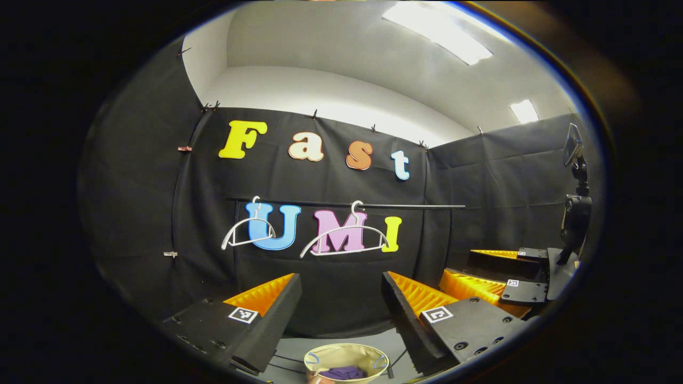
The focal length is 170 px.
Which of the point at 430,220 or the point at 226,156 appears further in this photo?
the point at 430,220

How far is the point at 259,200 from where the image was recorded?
59.2 cm

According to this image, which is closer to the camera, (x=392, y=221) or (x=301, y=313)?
(x=301, y=313)

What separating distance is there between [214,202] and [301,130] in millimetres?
796

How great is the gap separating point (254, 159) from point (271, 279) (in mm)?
828

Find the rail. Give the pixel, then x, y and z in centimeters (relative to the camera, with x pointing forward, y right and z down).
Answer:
[408, 207], at (55.2, 23.0, 4.9)

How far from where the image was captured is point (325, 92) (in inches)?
67.73

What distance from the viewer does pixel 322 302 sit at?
881 millimetres

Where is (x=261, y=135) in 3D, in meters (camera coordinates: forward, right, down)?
(0.989, -0.534, -0.446)

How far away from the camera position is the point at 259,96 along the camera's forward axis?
1.433 meters

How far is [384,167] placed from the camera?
1263mm

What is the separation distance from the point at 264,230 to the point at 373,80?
2.559m

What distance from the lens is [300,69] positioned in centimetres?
170.7

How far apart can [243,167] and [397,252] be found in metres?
1.232

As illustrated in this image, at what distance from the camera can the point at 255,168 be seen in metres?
0.937

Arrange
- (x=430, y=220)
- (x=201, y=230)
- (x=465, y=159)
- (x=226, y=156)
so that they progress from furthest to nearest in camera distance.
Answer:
1. (x=430, y=220)
2. (x=465, y=159)
3. (x=226, y=156)
4. (x=201, y=230)

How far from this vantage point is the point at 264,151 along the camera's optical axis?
38.50 inches

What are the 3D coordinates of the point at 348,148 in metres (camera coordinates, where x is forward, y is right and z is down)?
(1.196, 0.054, -0.380)
